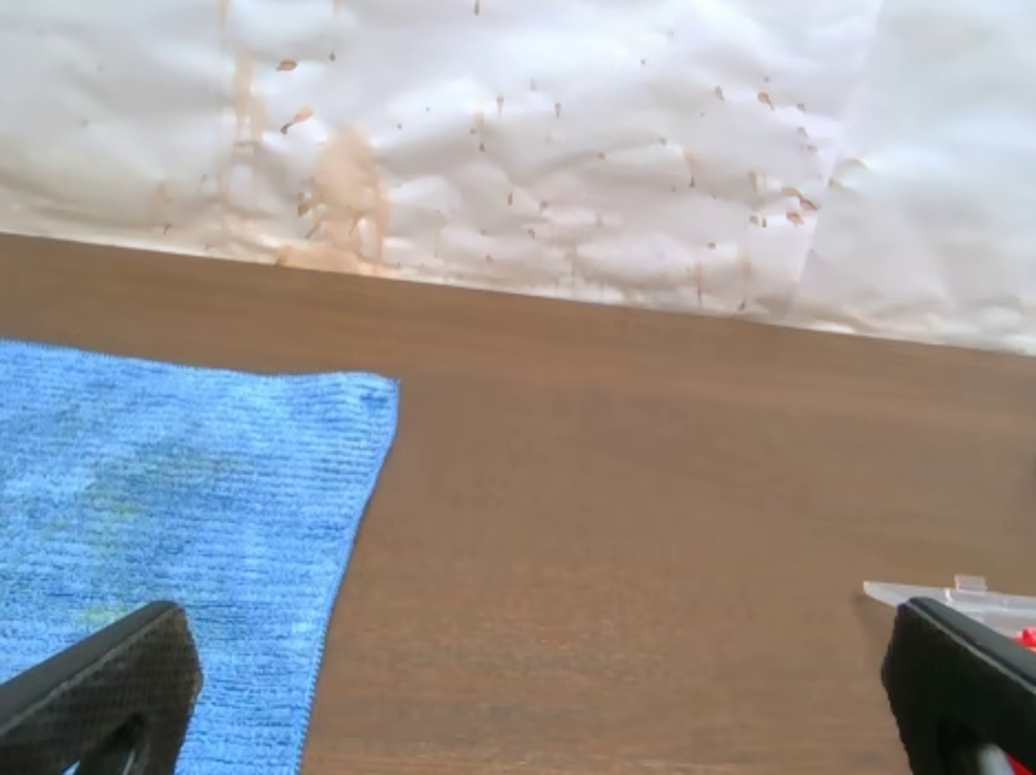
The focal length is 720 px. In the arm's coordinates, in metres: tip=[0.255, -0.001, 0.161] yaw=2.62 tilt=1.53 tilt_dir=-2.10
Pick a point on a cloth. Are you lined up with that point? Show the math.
Cloth: at (56, 535)
Going straight down, the gripper lands: below the picture
Gap right in the picture: about -0.194 m
Gap up in the picture: about 0.159 m
Picture right, in the arm's axes = (cos(yaw), sin(yaw)) = (cos(2.62), sin(2.62)) = (-0.867, 0.498)
Picture up, in the arm's axes = (-sin(yaw), cos(yaw)) = (-0.498, -0.867)
Move = gap right * picture right + gap up * picture up = -0.194 * (-0.867, 0.498) + 0.159 * (-0.498, -0.867) = (0.089, -0.234) m
Target = tip + move = (0.255, -0.001) + (0.089, -0.234) = (0.344, -0.235) m
Distance to move = sqrt(0.089^2 + (-0.234)^2) = 0.250 m
Lined up (within 0.02 m)? 0.250 >= 0.02, so no
